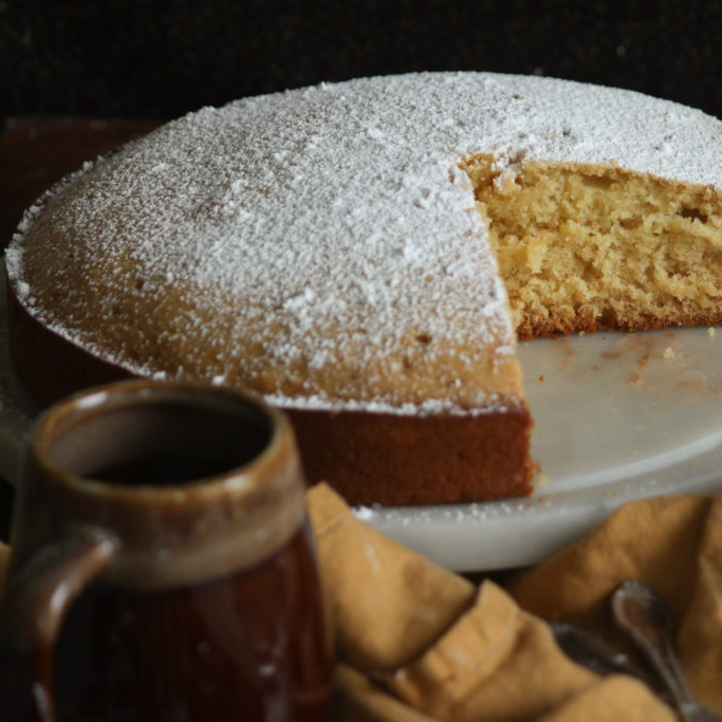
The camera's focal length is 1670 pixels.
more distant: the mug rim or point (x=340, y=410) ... Point (x=340, y=410).
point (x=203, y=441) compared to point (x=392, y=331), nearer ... Point (x=203, y=441).
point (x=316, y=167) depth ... 27.9 inches.
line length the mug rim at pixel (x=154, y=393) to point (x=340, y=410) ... 4.5 inches.
